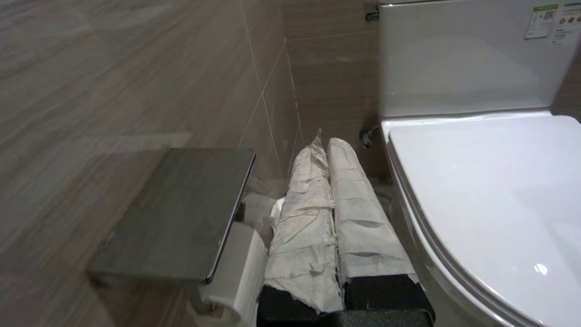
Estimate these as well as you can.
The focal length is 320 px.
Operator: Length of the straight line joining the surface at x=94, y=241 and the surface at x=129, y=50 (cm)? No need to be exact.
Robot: 18 cm.
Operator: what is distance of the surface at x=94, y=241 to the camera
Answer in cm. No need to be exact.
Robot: 26 cm.
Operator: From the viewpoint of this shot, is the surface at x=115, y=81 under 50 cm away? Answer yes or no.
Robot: Yes.
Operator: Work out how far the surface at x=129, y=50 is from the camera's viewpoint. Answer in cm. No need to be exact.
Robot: 31 cm.
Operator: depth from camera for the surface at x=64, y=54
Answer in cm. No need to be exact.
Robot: 24 cm.
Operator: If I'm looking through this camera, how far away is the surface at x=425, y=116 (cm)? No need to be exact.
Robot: 83 cm.
